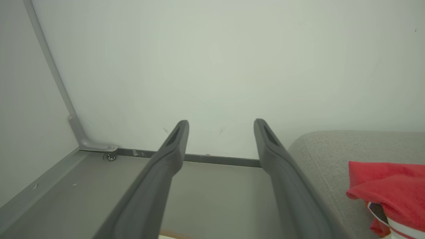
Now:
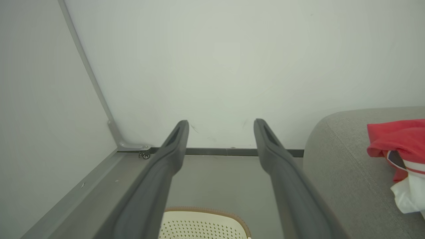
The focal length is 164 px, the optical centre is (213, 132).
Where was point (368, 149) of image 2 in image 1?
[348, 193]
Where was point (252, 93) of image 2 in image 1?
[231, 100]
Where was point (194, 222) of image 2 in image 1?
out of view
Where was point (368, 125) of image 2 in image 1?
[350, 162]
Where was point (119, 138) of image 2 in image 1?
[81, 135]
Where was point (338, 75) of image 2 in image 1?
[319, 90]
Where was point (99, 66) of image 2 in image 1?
[59, 52]
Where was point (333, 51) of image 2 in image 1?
[317, 65]
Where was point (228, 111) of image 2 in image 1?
[205, 116]
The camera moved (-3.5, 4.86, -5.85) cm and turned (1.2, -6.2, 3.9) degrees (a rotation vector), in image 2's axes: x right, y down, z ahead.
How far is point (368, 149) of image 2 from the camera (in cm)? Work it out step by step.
Same point in image 1: (348, 193)
Lens distortion: too large to triangulate
Estimated depth ≈ 25.6 cm
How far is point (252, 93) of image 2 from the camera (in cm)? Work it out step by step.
Same point in image 1: (231, 100)
Lens distortion: small
Without the rotation = (231, 100) rotated by (-1.2, 6.2, -3.9) degrees = (247, 101)
Parallax in y = 101 - 93 = 8 px, too small to triangulate
Estimated depth ≈ 72.0 cm
